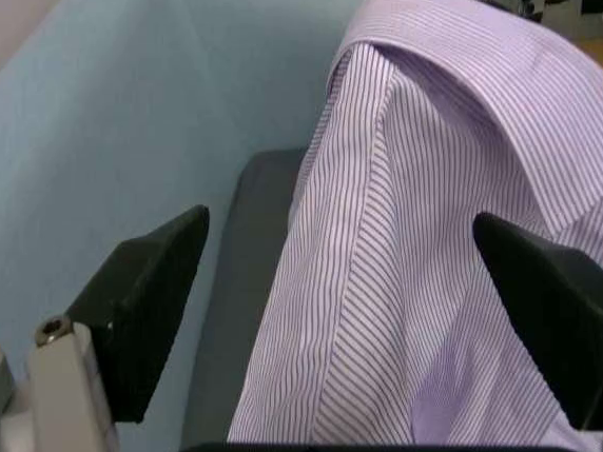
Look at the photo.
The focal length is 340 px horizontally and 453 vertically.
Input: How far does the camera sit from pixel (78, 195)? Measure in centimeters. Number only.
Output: 42.0
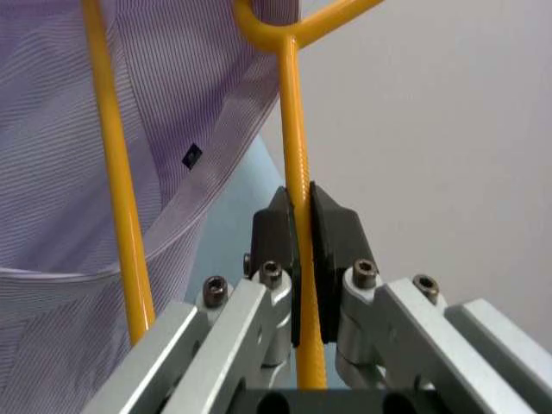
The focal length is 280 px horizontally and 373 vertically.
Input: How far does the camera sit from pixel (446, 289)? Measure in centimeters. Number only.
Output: 53.6
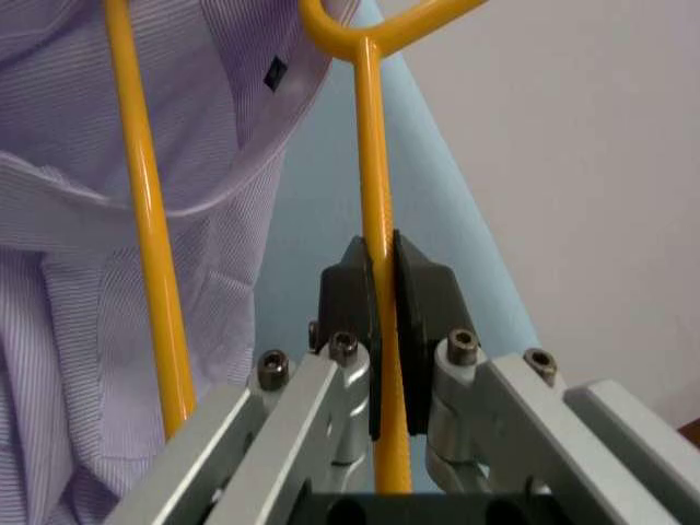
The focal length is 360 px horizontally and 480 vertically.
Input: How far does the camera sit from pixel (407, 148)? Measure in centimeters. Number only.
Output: 49.3
